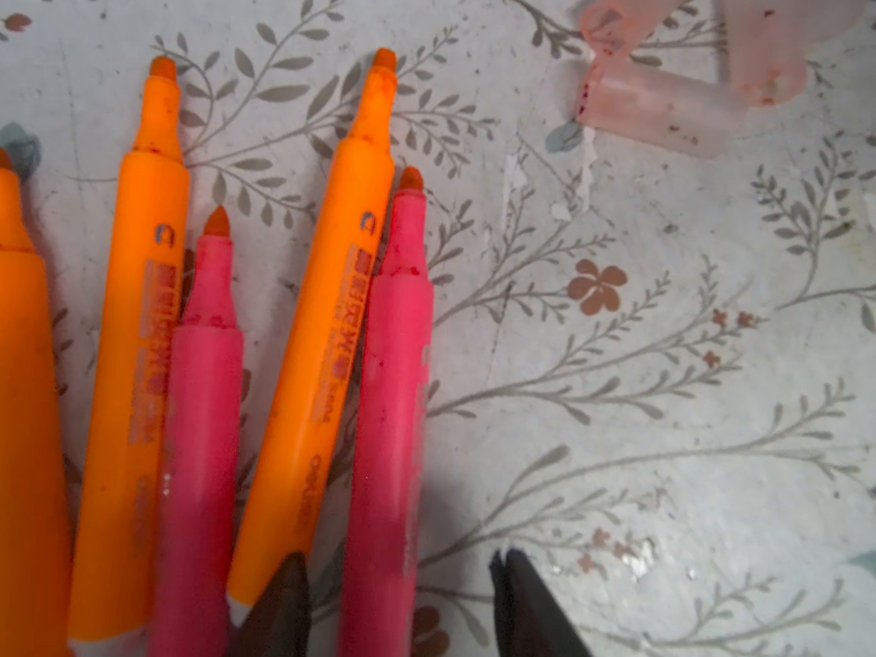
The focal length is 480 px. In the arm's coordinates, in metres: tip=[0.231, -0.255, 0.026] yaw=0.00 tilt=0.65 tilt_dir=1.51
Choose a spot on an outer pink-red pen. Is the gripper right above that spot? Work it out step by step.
Outer pink-red pen: at (386, 433)
Spot straight below the gripper: (401, 575)
Gap right in the image ≈ -0.003 m
Gap up in the image ≈ 0.026 m
Image right, in the arm's axes = (cos(yaw), sin(yaw)) = (cos(0.00), sin(0.00)) = (1.000, 0.000)
Image up, in the arm's axes = (-sin(yaw), cos(yaw)) = (0.000, 1.000)
Move = gap right × image right + gap up × image up = -0.003 × (1.000, 0.000) + 0.026 × (0.000, 1.000) = (-0.003, 0.026) m
Target = tip + move = (0.231, -0.255) + (-0.003, 0.026) = (0.228, -0.229) m
Length of the move = √((-0.003)² + 0.026²) = 0.026 m
Lined up (within 0.02 m)? 0.026 ≥ 0.02, so no
